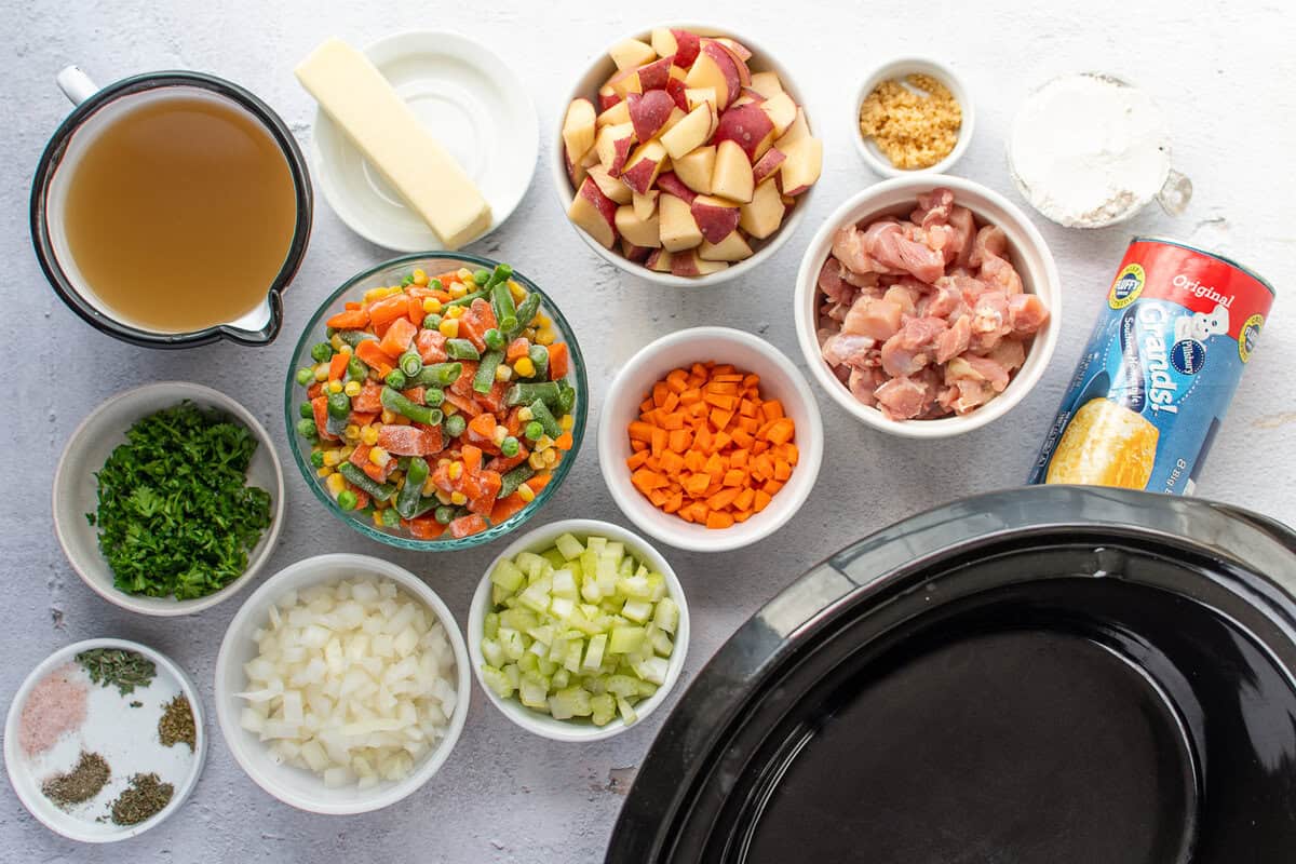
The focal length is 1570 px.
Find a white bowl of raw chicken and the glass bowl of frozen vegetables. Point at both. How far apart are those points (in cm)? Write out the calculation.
White bowl of raw chicken: pixel (901, 208), depth: about 79.5 cm
Glass bowl of frozen vegetables: pixel (436, 401), depth: about 76.0 cm
Offset across the image: about 25.0 cm
Depth offset = 79.5 - 76.0 = 3.5 cm
Distance = sqrt(offset across the image^2 + depth offset^2) = sqrt(25.0^2 + 3.5^2) = 25.2 cm
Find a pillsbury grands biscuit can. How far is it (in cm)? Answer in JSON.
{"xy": [1156, 369], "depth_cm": 77.4}
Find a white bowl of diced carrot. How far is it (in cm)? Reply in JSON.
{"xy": [711, 437], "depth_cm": 81.4}
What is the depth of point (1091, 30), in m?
0.858
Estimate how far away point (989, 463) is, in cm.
85.6
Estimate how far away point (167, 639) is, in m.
0.859
